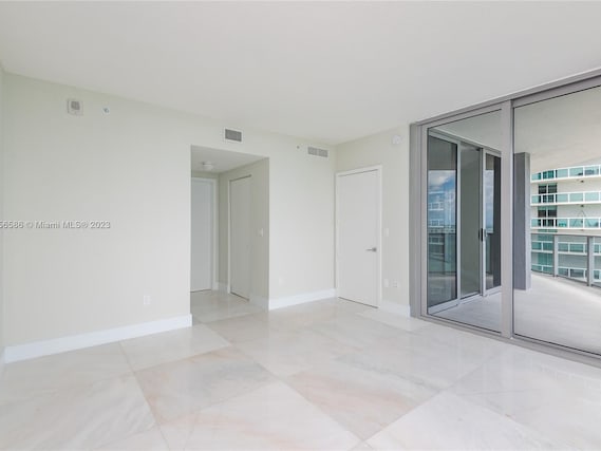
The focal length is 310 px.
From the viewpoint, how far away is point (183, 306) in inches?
159

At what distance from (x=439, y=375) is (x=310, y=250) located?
301 centimetres

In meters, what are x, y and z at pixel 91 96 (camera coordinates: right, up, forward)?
(-2.24, 1.39, 3.45)

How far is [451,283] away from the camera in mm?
4798

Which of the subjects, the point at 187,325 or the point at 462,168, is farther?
the point at 462,168

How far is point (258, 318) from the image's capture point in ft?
14.4

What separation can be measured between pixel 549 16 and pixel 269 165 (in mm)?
3566

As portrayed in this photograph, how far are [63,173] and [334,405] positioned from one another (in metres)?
3.42

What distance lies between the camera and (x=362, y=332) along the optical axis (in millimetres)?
3755

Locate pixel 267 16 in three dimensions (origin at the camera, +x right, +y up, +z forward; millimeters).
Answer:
(-223, 1449, 2171)

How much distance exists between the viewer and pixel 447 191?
4636mm

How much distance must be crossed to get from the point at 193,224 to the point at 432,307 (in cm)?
443

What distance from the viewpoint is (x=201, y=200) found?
616 centimetres

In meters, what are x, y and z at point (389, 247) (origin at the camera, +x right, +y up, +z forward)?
(1.35, -0.34, 4.67)

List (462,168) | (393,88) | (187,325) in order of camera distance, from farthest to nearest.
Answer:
(462,168) > (187,325) > (393,88)

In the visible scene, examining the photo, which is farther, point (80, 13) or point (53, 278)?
point (53, 278)

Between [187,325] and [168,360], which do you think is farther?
[187,325]

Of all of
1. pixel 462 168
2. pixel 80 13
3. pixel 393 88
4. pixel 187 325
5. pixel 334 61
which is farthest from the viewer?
pixel 462 168

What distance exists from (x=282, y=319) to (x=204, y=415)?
2199 millimetres

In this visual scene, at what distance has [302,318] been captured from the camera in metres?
4.33

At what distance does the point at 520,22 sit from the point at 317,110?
221cm

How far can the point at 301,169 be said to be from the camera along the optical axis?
5.20 metres

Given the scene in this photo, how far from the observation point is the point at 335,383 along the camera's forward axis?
2524 mm
